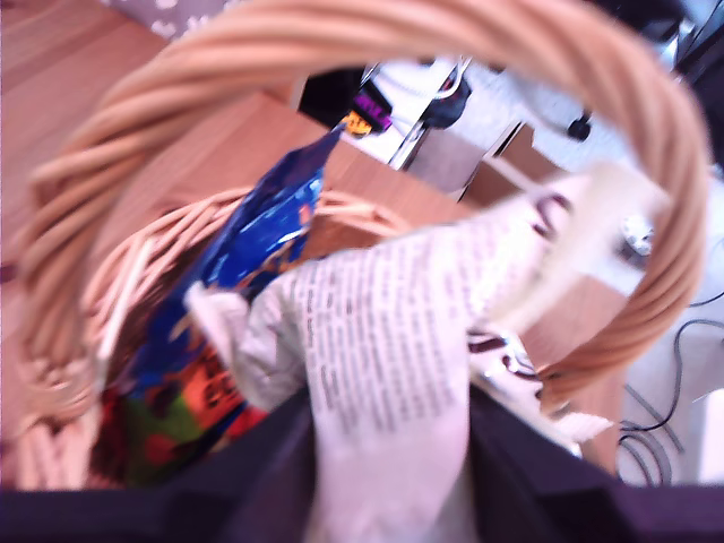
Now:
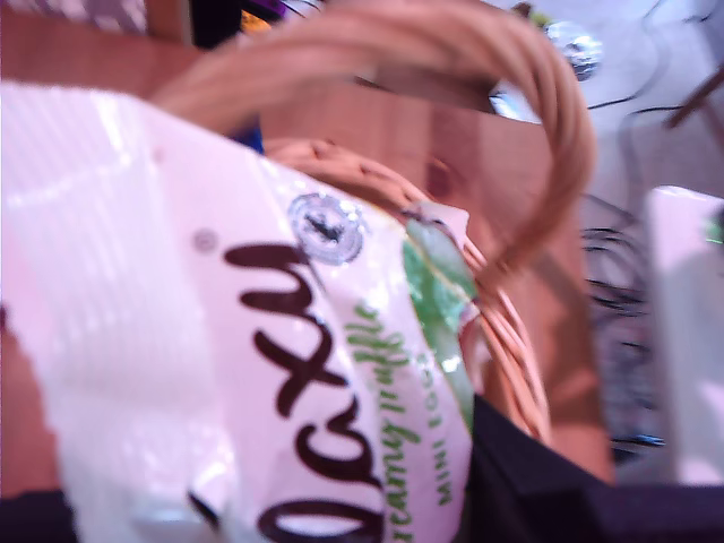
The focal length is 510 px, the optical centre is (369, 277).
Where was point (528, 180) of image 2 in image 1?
[574, 336]
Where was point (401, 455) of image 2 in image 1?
out of view
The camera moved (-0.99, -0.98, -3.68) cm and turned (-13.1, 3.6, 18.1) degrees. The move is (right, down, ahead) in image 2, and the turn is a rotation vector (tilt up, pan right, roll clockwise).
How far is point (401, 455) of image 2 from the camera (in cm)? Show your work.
In image 1: out of view, so can't triangulate
Depth by eye ≈ 7.5 cm
